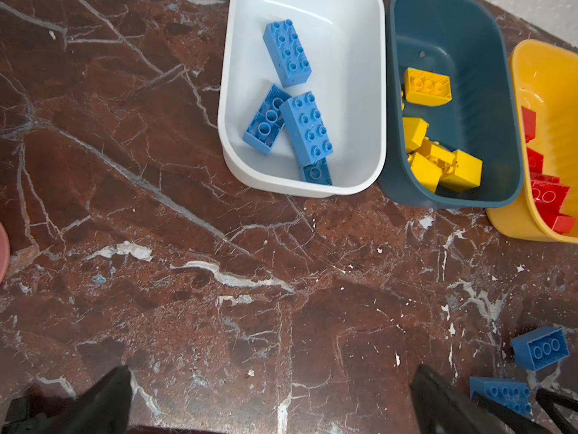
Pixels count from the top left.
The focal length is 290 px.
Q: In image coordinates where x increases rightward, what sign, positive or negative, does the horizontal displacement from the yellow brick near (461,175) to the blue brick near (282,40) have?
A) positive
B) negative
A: B)
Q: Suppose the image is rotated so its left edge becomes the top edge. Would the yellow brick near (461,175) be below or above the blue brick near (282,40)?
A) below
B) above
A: A)
